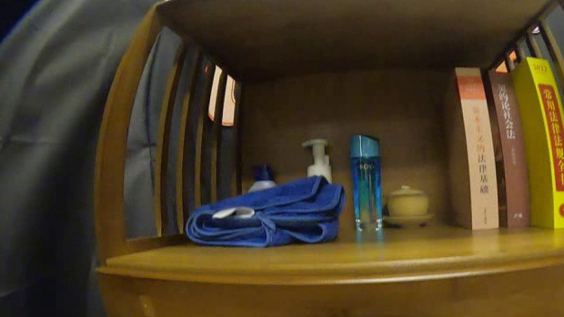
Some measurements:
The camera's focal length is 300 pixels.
How distant is the brown wooden cabinet at (144, 312) from the folded blue towel at (271, 214)? (in centimeters) A rough figure will do. Tell me briefly.
Close to 19 centimeters.
How distant is the white pump bottle at (318, 158) from the small tan lidded pot at (408, 204)? (in centimeters) A rough figure will do. Tell me briefly.
Close to 20 centimeters.
How distant is point (451, 39) from point (193, 252)? (in centimeters) A rough figure will do. Tell me briefly.
Close to 58 centimeters.
How distant is point (323, 65) from point (394, 120)? (in centimeters) A rough figure will do. Tell me briefly.
Close to 21 centimeters.
How distant is point (515, 196) from point (418, 107)? (in centimeters) A rough figure will do. Tell me briefly.
Close to 31 centimeters.
Camera-wise, the folded blue towel at (271, 214) or the small tan lidded pot at (408, 204), which is closer? Tell me briefly.
The nearer one is the folded blue towel.
In terms of distance from the camera, does the white pump bottle at (318, 158) exceed the brown wooden cabinet at (144, 312)? True or false?
True
